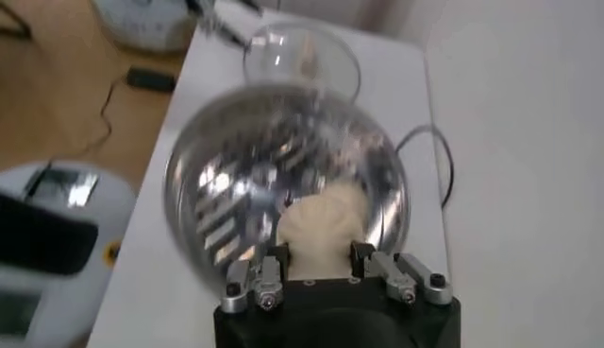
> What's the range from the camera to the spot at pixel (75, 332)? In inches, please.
Approx. 33.3 in
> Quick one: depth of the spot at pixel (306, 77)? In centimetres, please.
Approx. 69.1 cm
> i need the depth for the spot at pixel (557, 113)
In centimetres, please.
Approx. 43.4 cm
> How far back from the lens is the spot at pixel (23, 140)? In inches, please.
Approx. 49.7 in
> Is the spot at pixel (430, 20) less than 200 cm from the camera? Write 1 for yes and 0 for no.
1
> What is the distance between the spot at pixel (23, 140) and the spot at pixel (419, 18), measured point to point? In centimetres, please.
Approx. 156.8 cm
